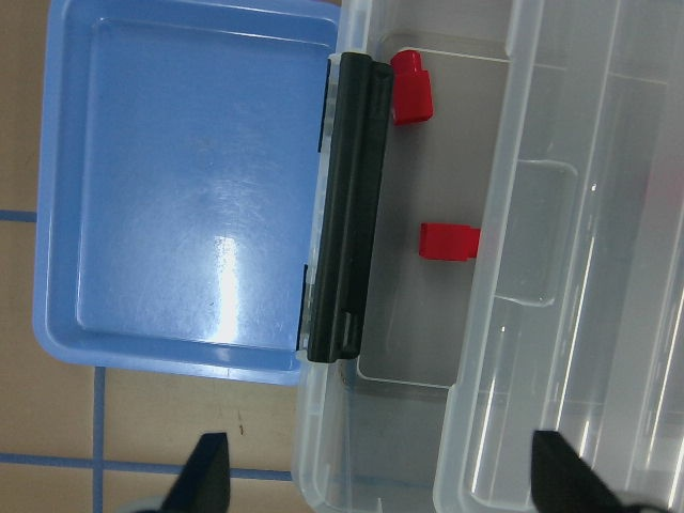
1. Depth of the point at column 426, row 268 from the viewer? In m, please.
The distance between the lens and the point at column 426, row 268 is 0.462 metres.
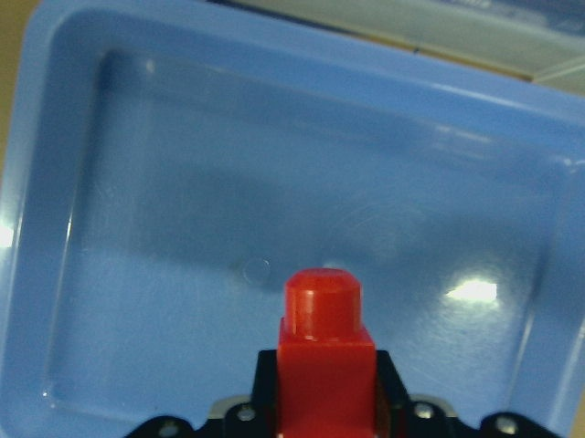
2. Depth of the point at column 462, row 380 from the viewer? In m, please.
The distance between the lens and the point at column 462, row 380 is 0.265 metres.
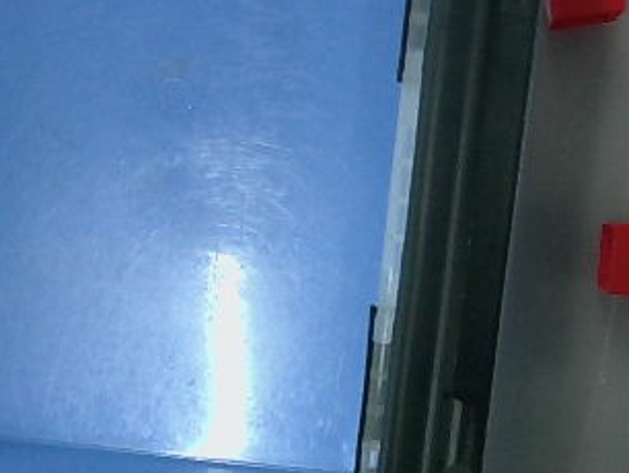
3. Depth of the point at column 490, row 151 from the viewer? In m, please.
The distance between the lens and the point at column 490, row 151 is 0.280 metres.
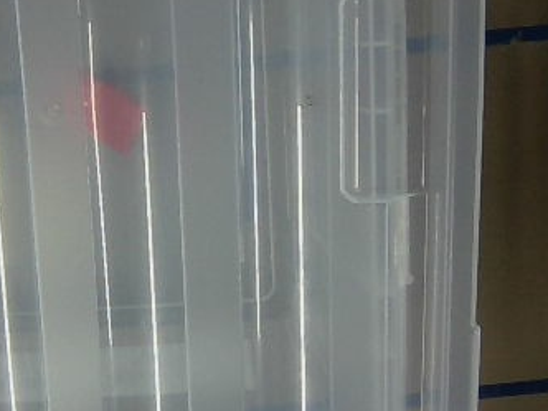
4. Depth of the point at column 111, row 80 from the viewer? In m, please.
The distance between the lens and the point at column 111, row 80 is 0.380 metres.
